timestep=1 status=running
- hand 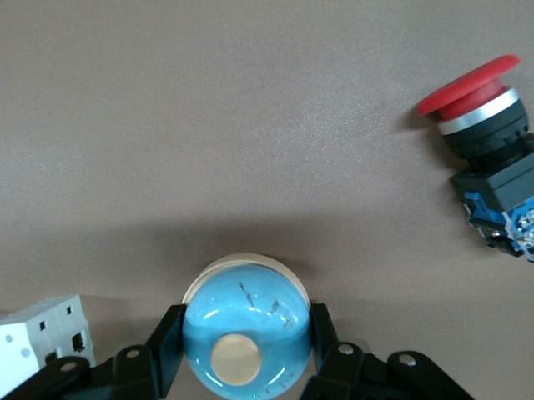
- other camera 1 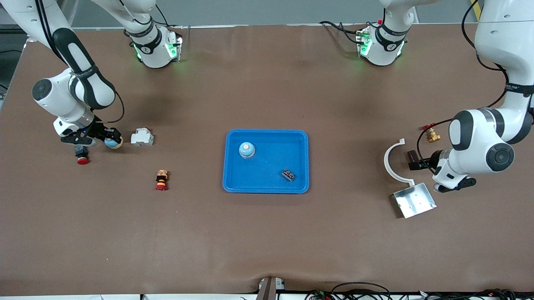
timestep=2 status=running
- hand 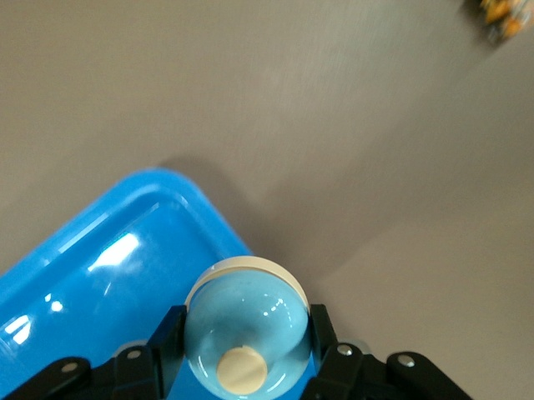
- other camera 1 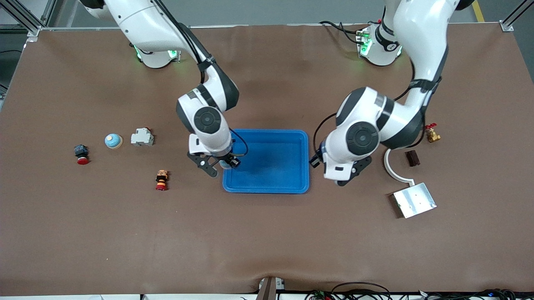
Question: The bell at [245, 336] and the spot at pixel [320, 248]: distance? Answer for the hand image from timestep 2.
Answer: 131mm.

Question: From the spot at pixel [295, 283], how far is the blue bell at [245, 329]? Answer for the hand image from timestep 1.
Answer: 34mm.

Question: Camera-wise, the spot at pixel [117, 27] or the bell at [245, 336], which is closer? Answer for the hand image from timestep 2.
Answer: The bell at [245, 336].

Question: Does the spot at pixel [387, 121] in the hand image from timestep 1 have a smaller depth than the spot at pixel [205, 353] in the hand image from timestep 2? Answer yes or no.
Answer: No.

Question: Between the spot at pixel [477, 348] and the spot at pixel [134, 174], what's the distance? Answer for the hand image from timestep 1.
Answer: 191mm.

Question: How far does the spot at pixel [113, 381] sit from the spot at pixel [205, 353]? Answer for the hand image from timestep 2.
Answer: 37mm.

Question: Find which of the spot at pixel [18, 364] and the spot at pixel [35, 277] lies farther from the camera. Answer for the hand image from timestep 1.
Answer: The spot at pixel [35, 277].

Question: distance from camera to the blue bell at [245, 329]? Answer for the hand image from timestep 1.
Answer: 126mm.

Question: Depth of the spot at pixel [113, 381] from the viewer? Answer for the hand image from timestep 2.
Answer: 102mm.

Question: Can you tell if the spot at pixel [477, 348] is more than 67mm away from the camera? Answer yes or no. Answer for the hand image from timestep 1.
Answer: Yes.

